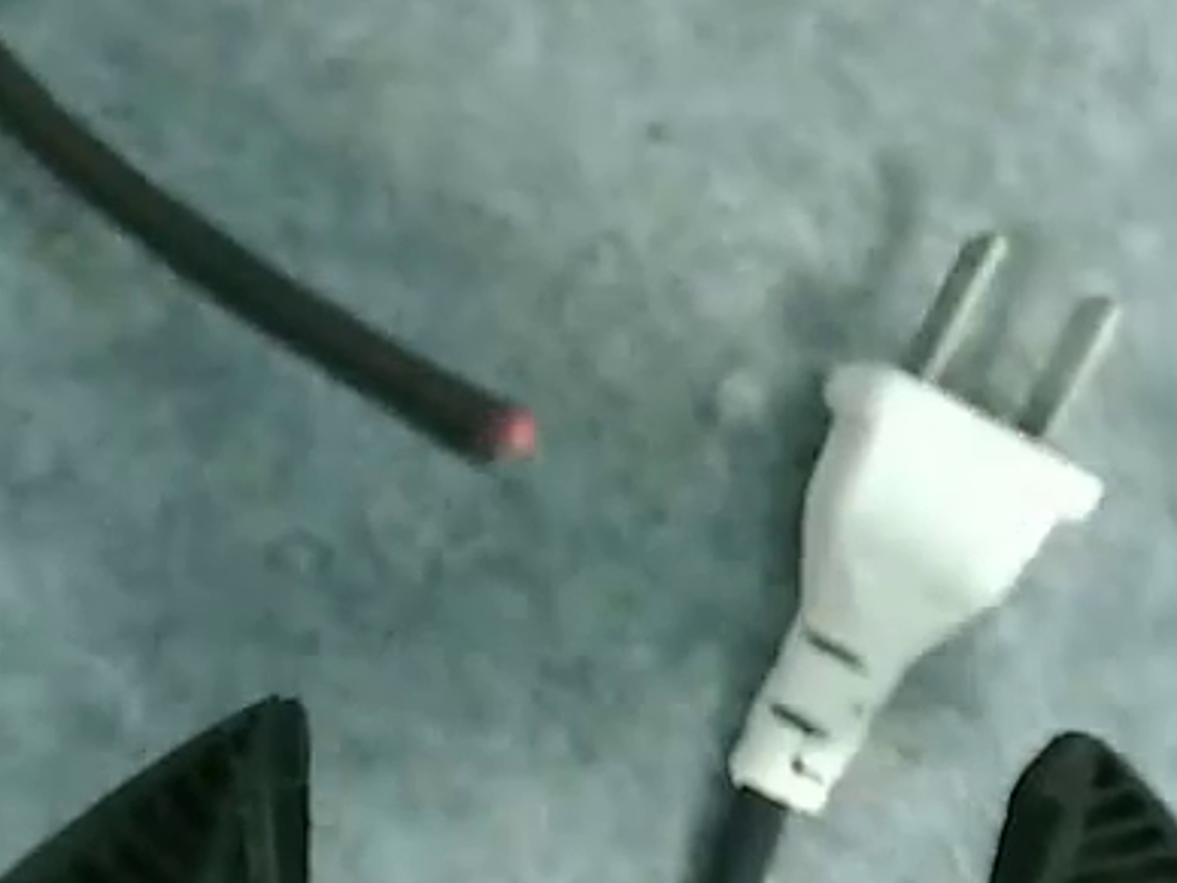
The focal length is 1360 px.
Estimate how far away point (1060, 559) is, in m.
0.13
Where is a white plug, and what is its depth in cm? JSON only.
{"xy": [938, 499], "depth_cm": 12.7}
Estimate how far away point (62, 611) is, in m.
0.12
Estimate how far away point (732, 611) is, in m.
0.13
